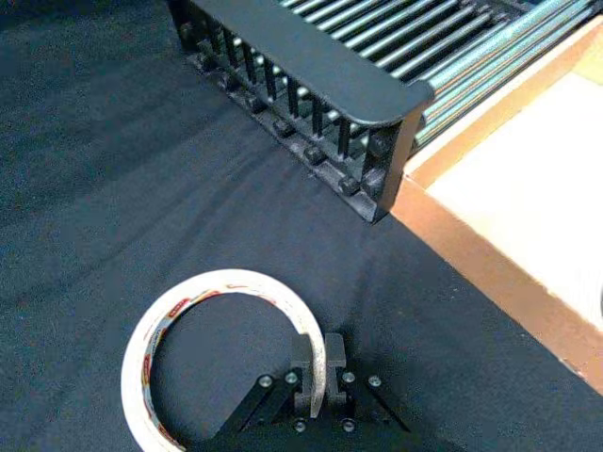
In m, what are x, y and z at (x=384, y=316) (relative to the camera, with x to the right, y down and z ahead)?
(0.042, 0.044, 0.191)

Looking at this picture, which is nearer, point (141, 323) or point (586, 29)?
point (141, 323)

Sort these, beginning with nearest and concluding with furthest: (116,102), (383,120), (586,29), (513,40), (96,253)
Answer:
(383,120), (513,40), (96,253), (586,29), (116,102)

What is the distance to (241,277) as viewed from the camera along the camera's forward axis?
0.195 metres

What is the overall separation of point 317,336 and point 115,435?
4.04 inches

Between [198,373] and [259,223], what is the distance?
0.292ft

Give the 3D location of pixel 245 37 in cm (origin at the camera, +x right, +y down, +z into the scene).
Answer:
(-2.8, -9.2, 17.3)

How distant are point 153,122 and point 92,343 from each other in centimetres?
15.9

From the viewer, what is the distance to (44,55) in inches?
12.49

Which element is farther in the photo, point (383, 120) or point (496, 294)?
point (496, 294)

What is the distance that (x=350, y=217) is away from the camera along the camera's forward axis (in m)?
0.222

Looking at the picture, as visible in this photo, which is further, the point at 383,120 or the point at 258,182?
the point at 258,182

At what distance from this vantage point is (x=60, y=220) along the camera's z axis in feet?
0.752

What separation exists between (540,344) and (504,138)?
0.136 meters

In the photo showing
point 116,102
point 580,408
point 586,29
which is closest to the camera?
point 580,408

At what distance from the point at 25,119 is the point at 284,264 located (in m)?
0.234

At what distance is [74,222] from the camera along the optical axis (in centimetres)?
22.8

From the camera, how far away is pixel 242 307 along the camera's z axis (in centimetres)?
19.6

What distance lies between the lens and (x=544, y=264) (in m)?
0.201

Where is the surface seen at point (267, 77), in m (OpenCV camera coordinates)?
(-0.024, -0.099, 0.239)

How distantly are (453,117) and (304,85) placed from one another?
0.306 feet

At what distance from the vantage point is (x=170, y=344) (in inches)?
7.40

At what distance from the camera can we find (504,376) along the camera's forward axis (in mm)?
174
